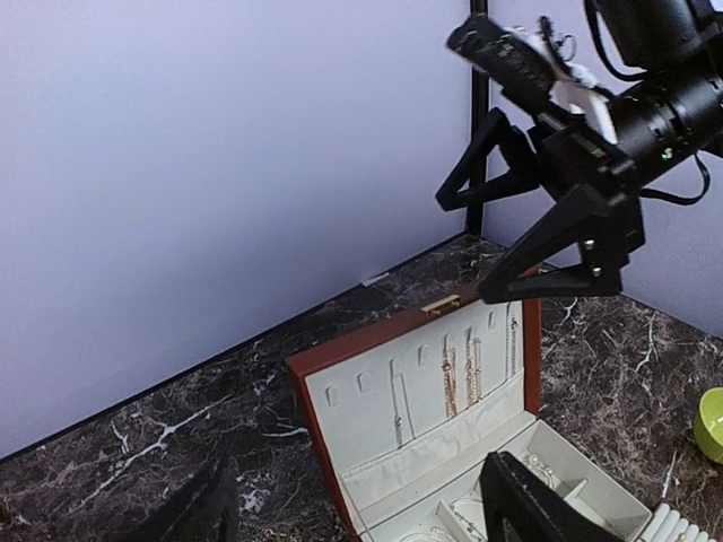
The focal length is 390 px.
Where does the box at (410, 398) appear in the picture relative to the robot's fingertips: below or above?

Above.

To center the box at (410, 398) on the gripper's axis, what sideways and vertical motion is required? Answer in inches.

Right by 1.7 inches and down by 5.0 inches.

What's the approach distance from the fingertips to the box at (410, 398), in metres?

0.169 metres.

